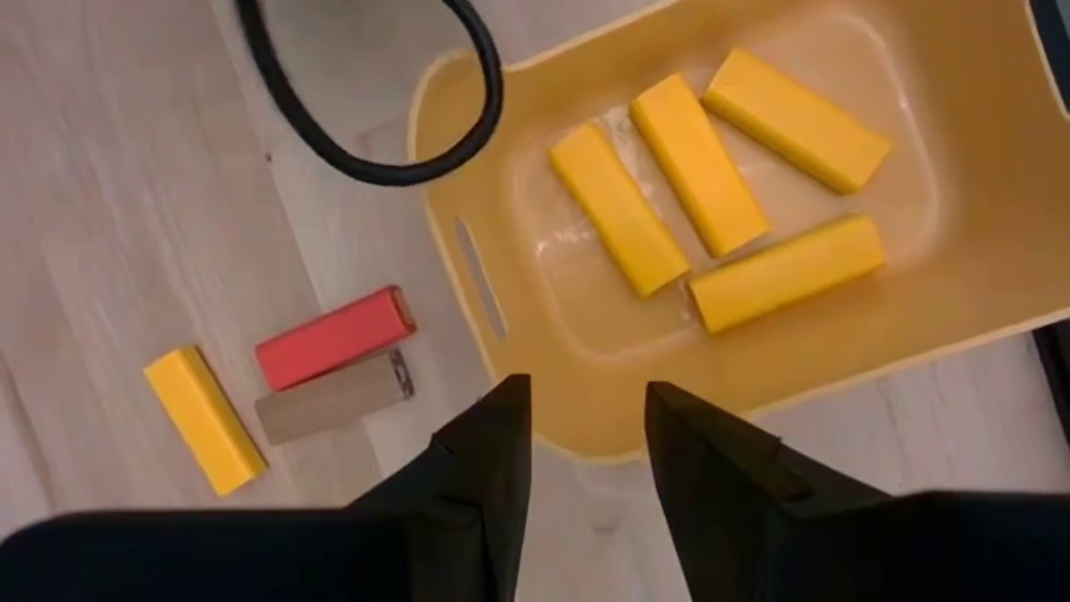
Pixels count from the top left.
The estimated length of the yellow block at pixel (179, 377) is 7.4 cm.
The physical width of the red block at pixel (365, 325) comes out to 2.5 cm.
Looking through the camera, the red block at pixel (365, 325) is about 25.3 cm away.
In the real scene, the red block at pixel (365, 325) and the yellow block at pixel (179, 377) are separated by 10.2 cm, point to point.
